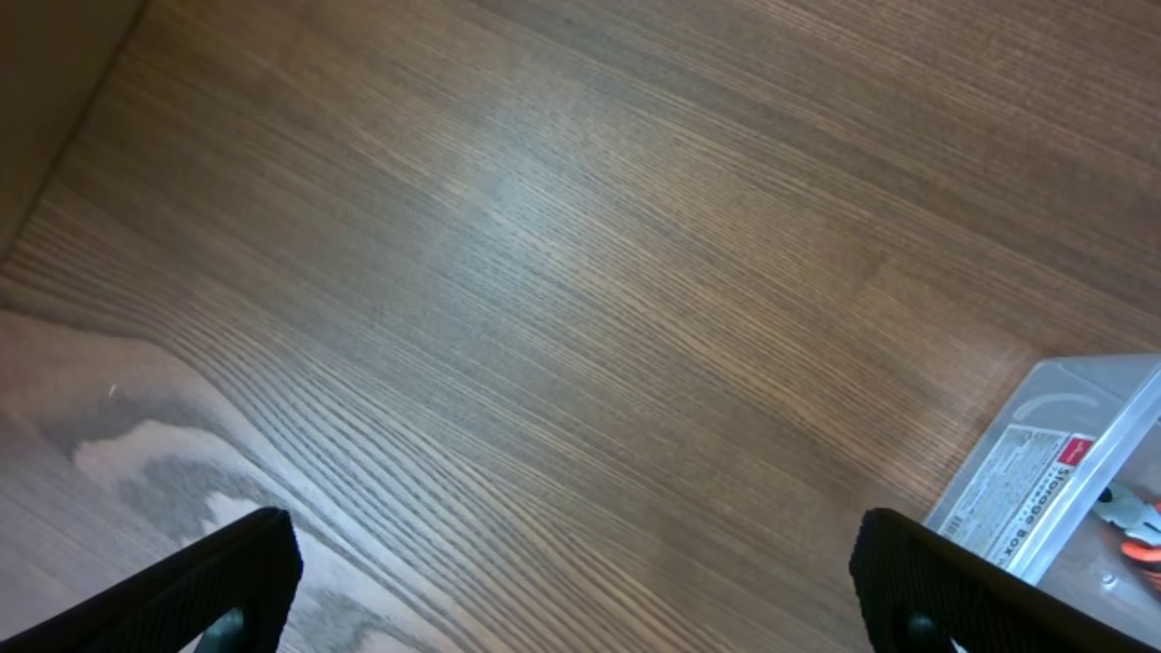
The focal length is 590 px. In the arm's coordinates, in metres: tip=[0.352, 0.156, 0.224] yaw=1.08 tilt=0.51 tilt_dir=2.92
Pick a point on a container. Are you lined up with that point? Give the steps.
Container: at (1071, 438)
Going straight down, the gripper lands at: (640, 403)
Error right in the picture ≈ 0.175 m
Error up in the picture ≈ -0.004 m
Picture right, in the arm's axes = (cos(yaw), sin(yaw)) = (cos(1.08), sin(1.08)) = (0.471, 0.882)
Picture up, in the arm's axes = (-sin(yaw), cos(yaw)) = (-0.882, 0.471)
Move = error right · picture right + error up · picture up = 0.175 · (0.471, 0.882) + (-0.004) · (-0.882, 0.471) = (0.086, 0.152) m
New position = tip + move = (0.352, 0.156) + (0.086, 0.152) = (0.438, 0.308) m
Length of the move = √(0.086² + 0.152²) = 0.175 m
Lined up (within 0.02 m)? 0.175 ≥ 0.02, so no
